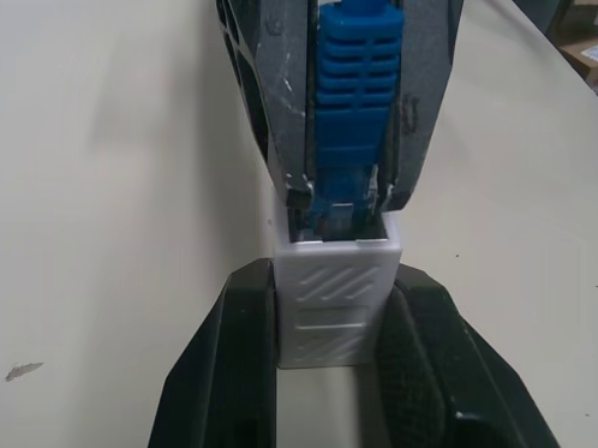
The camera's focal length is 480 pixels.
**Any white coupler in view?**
yes

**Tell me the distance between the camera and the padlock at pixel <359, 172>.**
The camera can't see the padlock from here.

